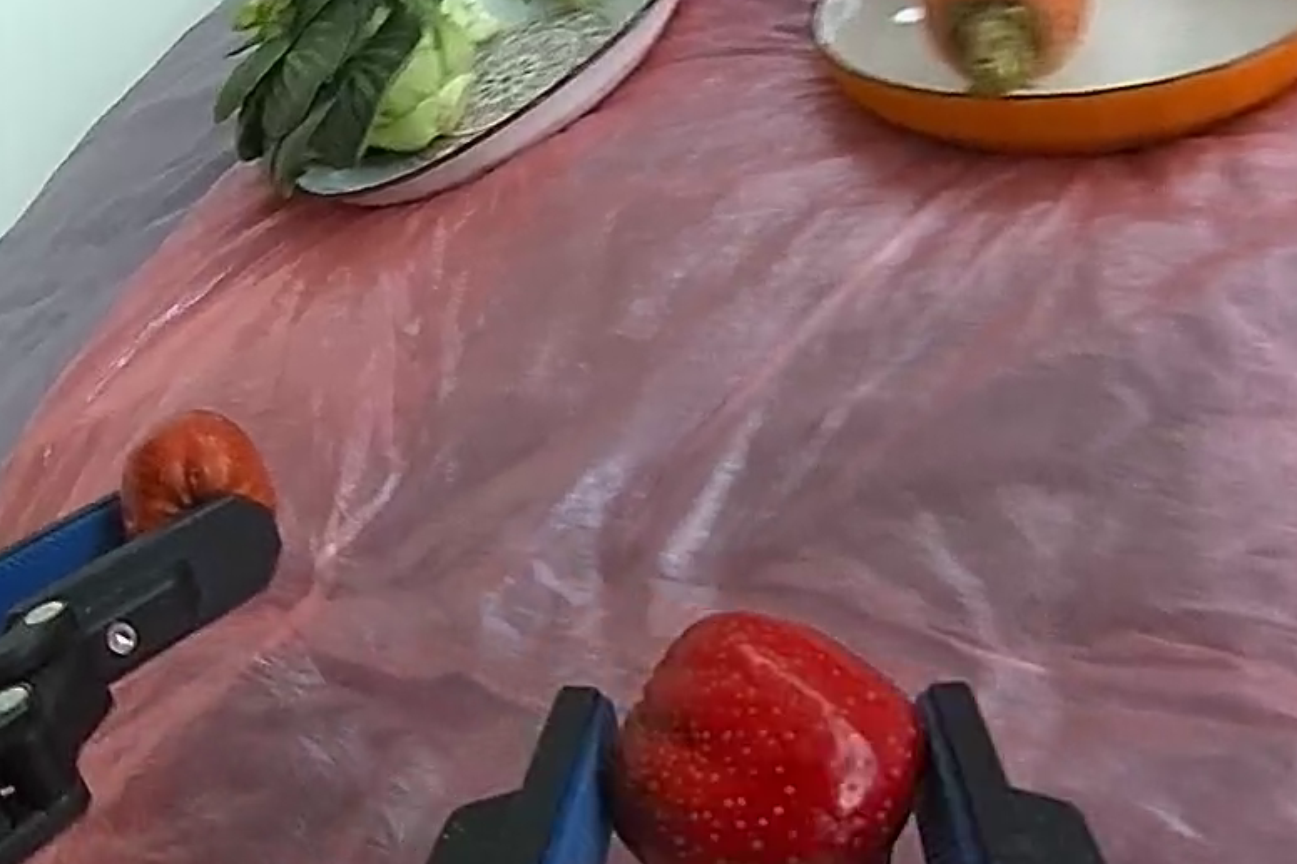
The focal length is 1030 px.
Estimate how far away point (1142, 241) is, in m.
0.205
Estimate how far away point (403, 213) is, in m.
0.341
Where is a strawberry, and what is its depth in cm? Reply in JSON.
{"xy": [768, 771], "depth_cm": 10.0}
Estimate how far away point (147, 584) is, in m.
0.141
